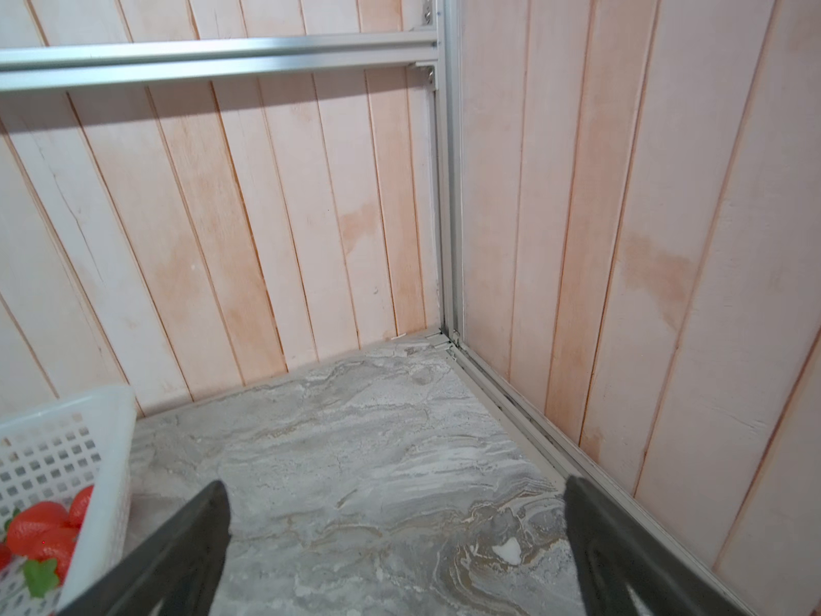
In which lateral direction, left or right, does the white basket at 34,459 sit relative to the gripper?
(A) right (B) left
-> B
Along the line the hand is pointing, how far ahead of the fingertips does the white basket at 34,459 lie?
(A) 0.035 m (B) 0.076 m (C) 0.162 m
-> C
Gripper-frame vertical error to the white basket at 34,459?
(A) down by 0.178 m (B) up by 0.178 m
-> A
